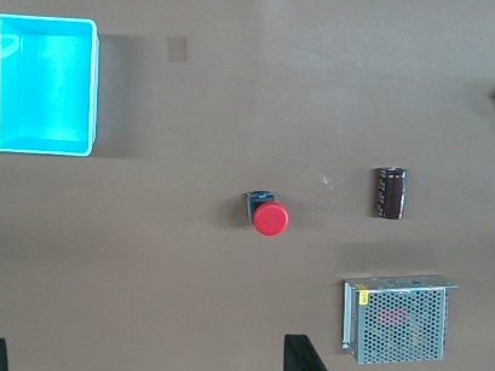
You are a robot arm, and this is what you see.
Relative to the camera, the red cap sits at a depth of 51.7 centimetres.
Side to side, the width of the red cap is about 3.9 centimetres.
